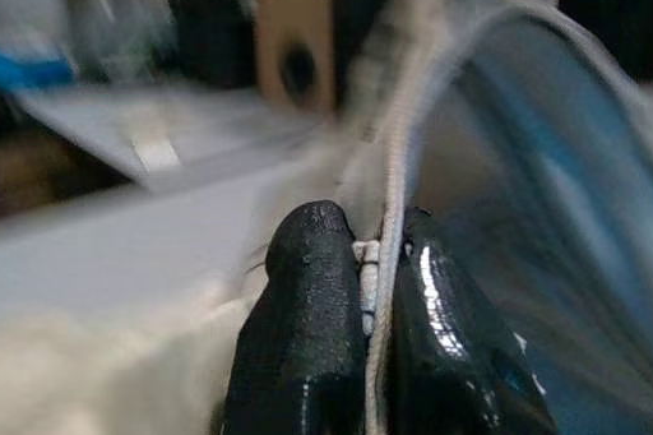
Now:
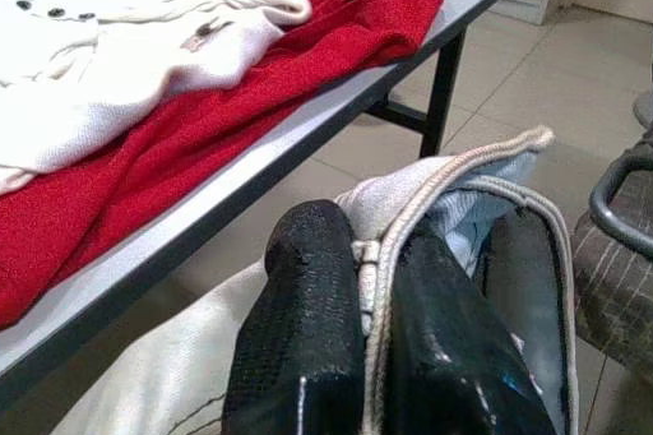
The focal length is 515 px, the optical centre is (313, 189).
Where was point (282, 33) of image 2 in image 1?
out of view
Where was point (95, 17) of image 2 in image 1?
out of view
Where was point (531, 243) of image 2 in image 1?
moved
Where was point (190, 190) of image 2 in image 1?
out of view
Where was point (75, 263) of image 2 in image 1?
out of view
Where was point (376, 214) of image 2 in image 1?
moved
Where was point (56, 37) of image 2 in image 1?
out of view
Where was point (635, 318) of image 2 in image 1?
out of view
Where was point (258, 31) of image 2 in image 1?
out of view
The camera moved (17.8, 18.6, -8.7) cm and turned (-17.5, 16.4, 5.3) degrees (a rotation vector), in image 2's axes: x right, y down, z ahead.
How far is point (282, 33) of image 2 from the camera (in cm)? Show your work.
In image 1: out of view, so can't triangulate
Estimated depth ≈ 33.0 cm
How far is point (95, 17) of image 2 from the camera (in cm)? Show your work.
In image 1: out of view, so can't triangulate
Estimated depth ≈ 33.3 cm
